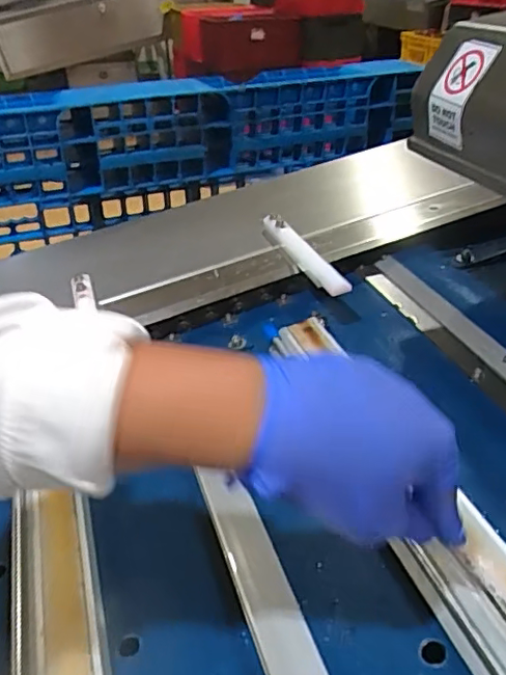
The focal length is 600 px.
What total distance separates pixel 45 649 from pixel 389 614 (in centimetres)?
20.2

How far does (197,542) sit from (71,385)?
0.754 ft

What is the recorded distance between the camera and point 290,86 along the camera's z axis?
1099 mm

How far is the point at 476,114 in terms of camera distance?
0.491 meters

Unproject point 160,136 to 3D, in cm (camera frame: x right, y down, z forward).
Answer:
(-16.8, -36.4, 108.5)

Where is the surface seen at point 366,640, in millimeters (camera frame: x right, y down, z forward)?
(65, 172, 350)

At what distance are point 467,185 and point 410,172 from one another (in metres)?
0.083

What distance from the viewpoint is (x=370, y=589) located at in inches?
14.59

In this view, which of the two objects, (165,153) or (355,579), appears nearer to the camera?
(355,579)

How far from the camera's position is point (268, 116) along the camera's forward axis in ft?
3.680

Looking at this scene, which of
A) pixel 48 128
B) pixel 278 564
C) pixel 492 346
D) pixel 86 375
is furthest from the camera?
pixel 48 128

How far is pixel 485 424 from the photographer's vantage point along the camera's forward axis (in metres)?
0.463

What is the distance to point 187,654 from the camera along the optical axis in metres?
0.363

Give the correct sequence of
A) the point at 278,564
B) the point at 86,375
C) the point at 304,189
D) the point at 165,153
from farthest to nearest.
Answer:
the point at 165,153, the point at 304,189, the point at 278,564, the point at 86,375

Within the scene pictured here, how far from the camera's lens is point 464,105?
0.496 metres

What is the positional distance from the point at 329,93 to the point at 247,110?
16.0cm

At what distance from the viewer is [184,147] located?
1086 mm

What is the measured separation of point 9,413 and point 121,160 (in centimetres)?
91.4

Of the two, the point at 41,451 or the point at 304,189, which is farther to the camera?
the point at 304,189

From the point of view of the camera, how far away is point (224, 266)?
68.9cm

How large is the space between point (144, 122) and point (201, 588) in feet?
2.759

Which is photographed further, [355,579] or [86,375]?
[355,579]

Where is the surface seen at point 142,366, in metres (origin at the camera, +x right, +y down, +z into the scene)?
(-0.044, 0.011, 0.244)
